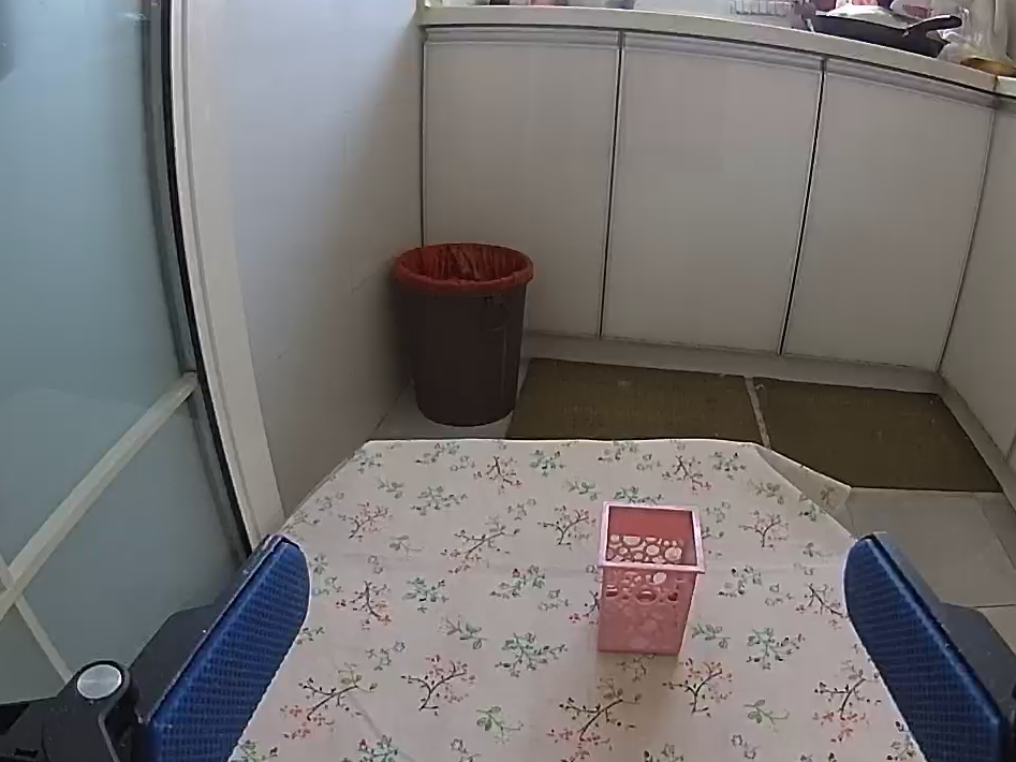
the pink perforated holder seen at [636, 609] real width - 2.8 inches
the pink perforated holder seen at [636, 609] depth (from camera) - 18.6 inches
